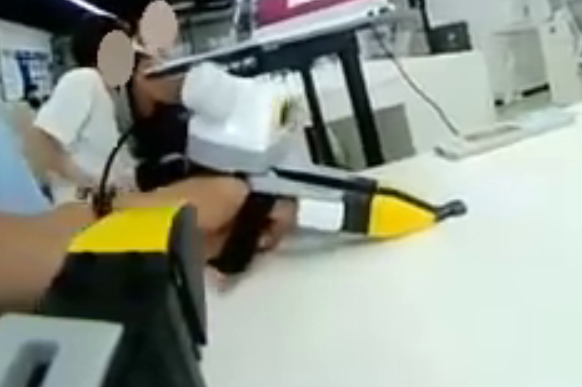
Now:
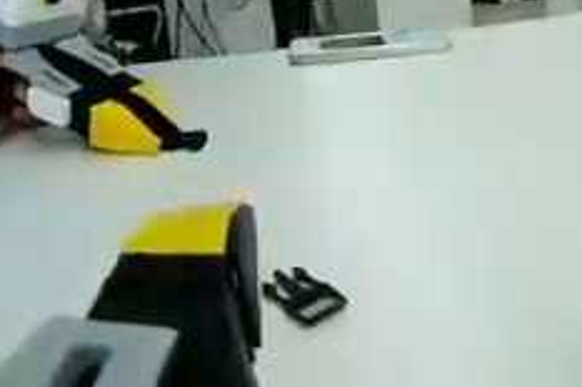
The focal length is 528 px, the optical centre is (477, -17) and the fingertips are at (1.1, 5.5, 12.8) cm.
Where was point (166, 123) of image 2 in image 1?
[426, 203]
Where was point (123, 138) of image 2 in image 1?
[401, 222]
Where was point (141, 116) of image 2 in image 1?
[408, 201]
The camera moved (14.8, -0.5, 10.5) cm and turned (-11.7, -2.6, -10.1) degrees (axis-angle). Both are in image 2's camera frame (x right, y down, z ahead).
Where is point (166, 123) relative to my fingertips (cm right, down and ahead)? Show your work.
Match in image 1: (426, 203)
Lens distortion: too large to triangulate
Depth by eye ~ 28.1 cm
Right of the camera ~ -19.5 cm
Down from the camera ~ 8.8 cm
Offset = (right, down, depth) - fingertips = (-19.5, 8.8, 28.1) - (1.1, 5.5, 12.8) = (-20.6, 3.3, 15.3) cm
Between the fingers? no
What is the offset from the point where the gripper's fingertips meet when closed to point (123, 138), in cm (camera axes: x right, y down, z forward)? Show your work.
Match in image 1: (401, 222)
Lens distortion: too large to triangulate
Depth by eye ~ 25.9 cm
Right of the camera ~ -21.6 cm
Down from the camera ~ 9.5 cm
Offset = (right, down, depth) - fingertips = (-21.6, 9.5, 25.9) - (1.1, 5.5, 12.8) = (-22.7, 4.0, 13.1) cm
Between the fingers? no
